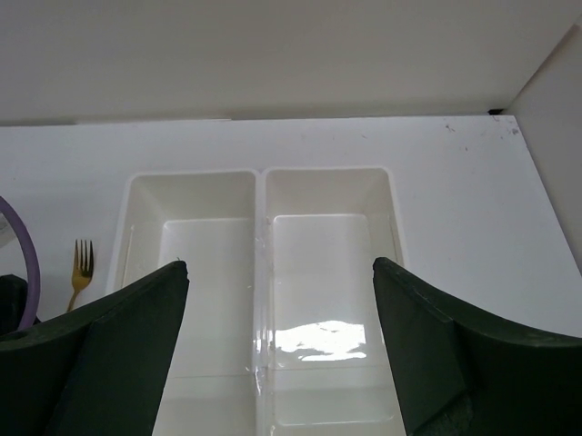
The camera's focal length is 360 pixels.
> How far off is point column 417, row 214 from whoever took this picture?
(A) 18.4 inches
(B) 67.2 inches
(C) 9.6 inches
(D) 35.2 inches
(A) 18.4 inches
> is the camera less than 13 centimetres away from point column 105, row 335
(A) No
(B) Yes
(B) Yes
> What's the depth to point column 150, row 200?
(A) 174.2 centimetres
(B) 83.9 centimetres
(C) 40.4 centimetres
(C) 40.4 centimetres
